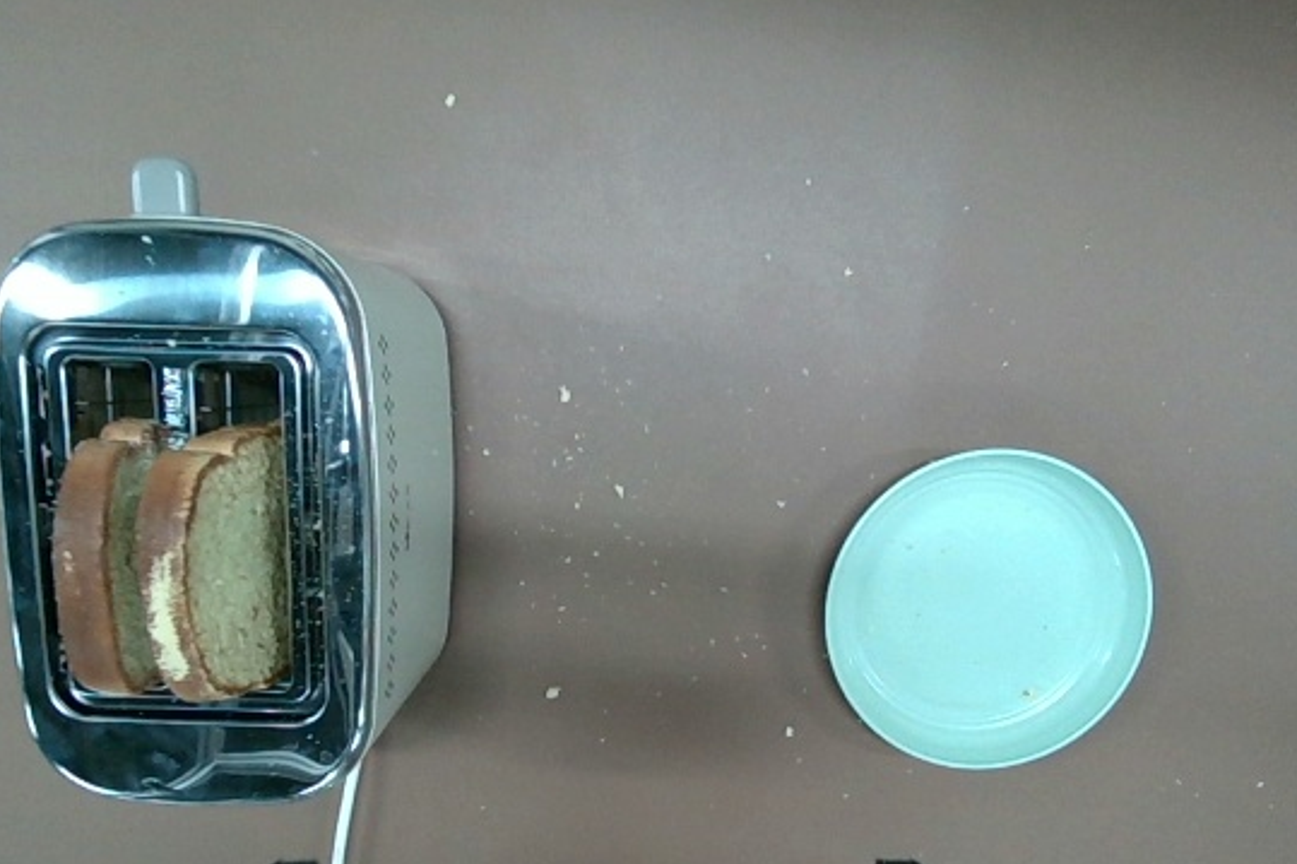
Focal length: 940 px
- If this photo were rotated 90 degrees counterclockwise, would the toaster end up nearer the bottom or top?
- Bottom.
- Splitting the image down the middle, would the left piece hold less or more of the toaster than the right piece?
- More.
